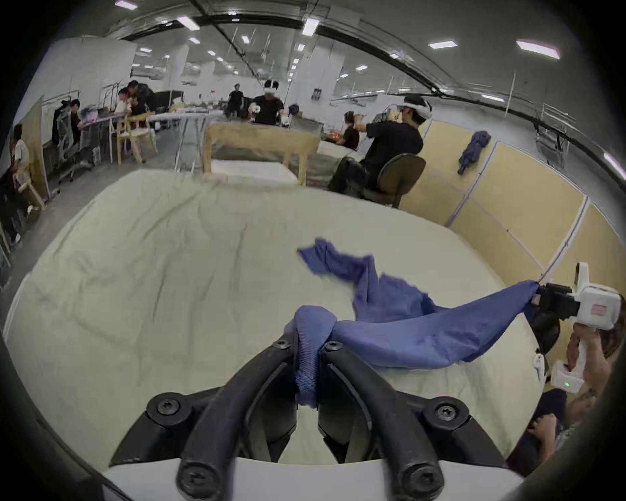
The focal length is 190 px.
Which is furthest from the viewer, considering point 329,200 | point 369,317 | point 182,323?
point 329,200

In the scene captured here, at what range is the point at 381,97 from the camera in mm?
2599

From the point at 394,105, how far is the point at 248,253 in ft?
11.567

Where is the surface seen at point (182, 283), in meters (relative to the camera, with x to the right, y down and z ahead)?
(-0.233, 0.060, 0.284)

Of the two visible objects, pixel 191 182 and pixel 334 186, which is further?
pixel 334 186

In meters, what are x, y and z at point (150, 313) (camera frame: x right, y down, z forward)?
(-0.262, 0.102, 0.219)

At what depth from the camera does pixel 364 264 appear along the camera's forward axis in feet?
1.383

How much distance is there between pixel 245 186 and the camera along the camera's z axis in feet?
2.088

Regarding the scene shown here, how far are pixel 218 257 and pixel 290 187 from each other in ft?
1.555

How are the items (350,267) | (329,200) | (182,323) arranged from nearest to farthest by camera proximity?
(182,323) → (350,267) → (329,200)

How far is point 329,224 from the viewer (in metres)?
0.584

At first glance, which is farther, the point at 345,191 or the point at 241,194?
the point at 345,191

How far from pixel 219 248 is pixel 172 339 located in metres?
0.218

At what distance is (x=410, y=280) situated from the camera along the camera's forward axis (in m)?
0.482

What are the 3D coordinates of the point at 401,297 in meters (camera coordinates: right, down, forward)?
(0.203, 0.108, 0.396)

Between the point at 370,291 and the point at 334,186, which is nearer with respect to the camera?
the point at 370,291

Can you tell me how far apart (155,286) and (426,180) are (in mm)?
2370

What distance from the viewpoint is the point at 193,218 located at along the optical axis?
422 mm

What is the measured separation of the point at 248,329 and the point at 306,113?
6.274 metres

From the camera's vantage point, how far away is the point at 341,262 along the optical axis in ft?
1.401

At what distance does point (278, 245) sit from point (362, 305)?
232mm

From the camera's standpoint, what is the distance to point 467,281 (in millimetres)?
592

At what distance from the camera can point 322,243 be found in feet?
1.509
